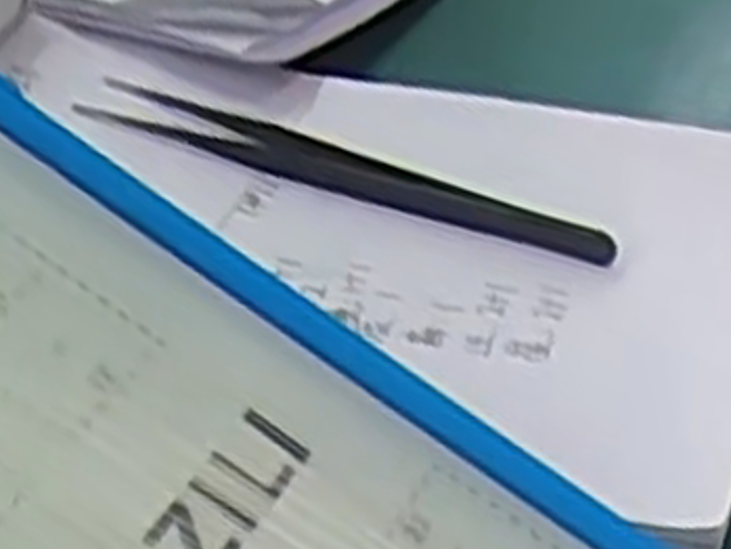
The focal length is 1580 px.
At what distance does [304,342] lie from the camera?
0.244m

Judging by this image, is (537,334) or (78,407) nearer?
(78,407)

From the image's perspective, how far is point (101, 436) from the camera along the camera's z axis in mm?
222

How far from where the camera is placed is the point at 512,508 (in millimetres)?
239

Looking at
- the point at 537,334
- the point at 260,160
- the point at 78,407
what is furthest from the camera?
the point at 260,160

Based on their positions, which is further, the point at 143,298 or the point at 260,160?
the point at 260,160

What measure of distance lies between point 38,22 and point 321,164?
0.095 meters

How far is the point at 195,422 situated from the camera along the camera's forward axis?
228 millimetres

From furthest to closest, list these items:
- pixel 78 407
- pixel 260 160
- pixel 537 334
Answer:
1. pixel 260 160
2. pixel 537 334
3. pixel 78 407

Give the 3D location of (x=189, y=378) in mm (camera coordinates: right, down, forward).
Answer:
(-26, 15, 234)

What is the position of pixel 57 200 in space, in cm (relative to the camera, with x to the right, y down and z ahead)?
(-4.7, -1.1, 24.6)

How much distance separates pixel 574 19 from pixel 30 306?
209 millimetres

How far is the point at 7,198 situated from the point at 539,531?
9.5cm

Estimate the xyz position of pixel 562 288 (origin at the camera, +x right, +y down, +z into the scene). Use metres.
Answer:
(0.039, 0.003, 0.308)

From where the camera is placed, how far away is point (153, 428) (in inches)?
8.89

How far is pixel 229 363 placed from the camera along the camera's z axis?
0.779ft

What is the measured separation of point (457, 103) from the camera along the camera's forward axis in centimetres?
36.0

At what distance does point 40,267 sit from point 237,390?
1.36 inches

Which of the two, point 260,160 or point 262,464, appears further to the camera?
point 260,160

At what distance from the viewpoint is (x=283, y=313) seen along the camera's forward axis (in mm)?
243

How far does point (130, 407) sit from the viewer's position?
22.7 cm

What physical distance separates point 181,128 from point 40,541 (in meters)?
0.164

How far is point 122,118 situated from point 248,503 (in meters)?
0.162
